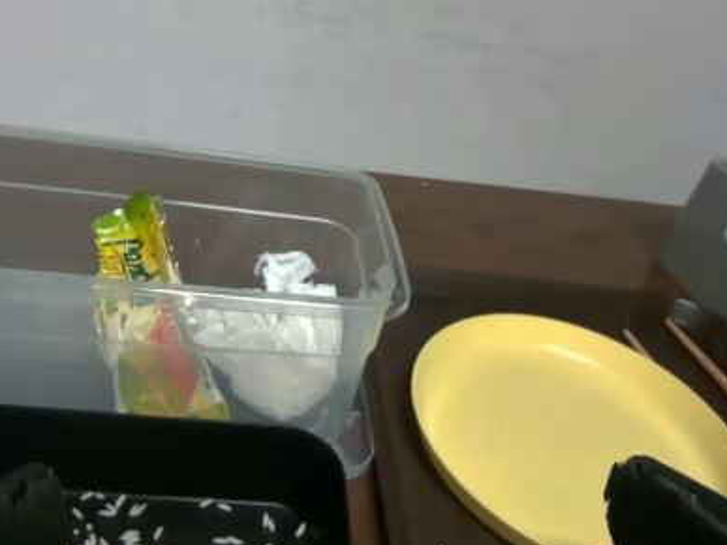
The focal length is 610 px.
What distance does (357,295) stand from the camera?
1.048 ft

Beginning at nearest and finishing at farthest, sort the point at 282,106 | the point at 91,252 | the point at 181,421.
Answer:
the point at 181,421 < the point at 91,252 < the point at 282,106

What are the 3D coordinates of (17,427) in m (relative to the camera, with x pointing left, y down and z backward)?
(0.142, 0.064, -0.242)

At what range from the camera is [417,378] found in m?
0.342

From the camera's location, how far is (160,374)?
0.269m

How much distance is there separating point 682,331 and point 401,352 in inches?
8.97

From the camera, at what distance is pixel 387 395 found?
349 mm

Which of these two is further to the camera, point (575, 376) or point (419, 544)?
point (575, 376)

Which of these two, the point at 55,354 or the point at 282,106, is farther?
the point at 282,106

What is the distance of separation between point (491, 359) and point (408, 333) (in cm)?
5.5

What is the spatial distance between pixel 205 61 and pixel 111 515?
414mm

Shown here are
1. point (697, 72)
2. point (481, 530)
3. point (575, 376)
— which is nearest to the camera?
point (481, 530)

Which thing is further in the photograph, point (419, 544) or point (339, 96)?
point (339, 96)

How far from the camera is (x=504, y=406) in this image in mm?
357

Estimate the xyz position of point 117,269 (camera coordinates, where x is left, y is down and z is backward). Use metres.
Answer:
(0.133, -0.001, -0.324)

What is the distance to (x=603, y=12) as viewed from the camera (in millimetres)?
577

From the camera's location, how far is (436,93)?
0.592 meters

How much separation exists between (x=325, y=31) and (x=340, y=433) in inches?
14.94

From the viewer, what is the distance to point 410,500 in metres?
0.292

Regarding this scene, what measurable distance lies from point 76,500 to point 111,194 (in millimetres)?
171

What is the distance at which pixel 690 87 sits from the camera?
63.2 centimetres

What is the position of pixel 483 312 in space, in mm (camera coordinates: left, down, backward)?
(-84, 29, -436)

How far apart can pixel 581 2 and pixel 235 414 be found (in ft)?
1.624
